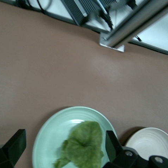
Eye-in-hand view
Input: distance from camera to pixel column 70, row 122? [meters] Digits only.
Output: 0.318
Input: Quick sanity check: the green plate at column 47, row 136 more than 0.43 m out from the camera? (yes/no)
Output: No
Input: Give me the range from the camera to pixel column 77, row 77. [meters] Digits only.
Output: 0.356
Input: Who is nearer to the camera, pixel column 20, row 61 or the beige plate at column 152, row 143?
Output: pixel column 20, row 61
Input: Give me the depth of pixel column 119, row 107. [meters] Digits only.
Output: 0.385
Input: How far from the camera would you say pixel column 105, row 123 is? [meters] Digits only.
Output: 0.337
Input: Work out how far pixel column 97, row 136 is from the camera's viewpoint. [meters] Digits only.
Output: 0.325
